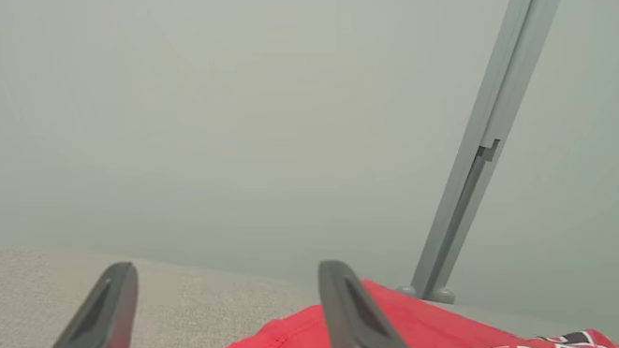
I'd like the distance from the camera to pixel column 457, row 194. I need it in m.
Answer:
It's about 0.778 m away.
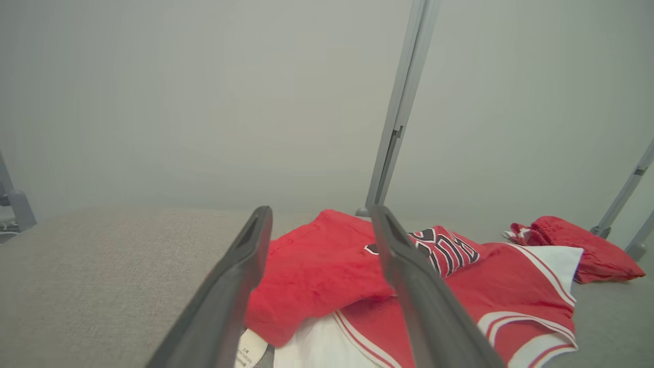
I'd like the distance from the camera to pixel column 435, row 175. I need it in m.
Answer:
It's about 0.797 m away.
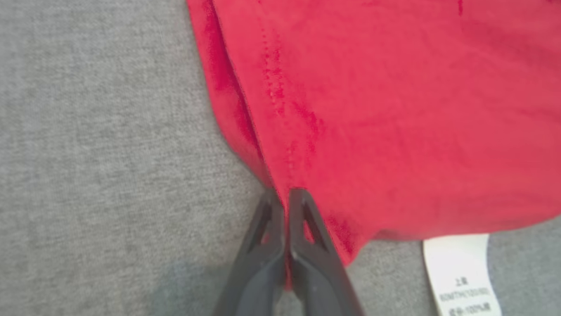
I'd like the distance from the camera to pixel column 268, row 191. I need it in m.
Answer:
It's about 0.104 m away.
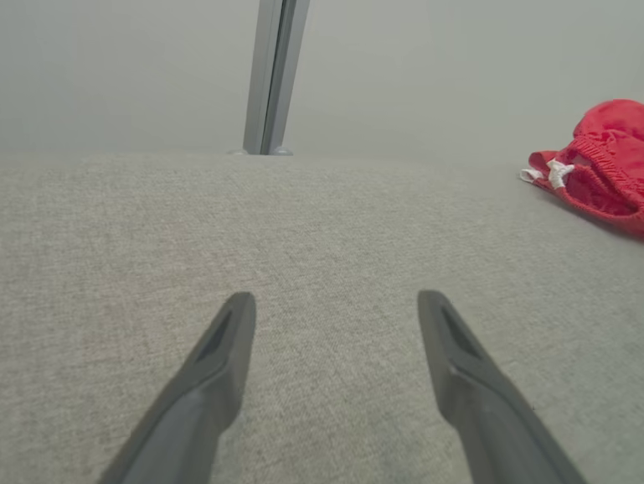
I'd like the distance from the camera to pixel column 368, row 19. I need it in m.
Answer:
It's about 0.596 m away.
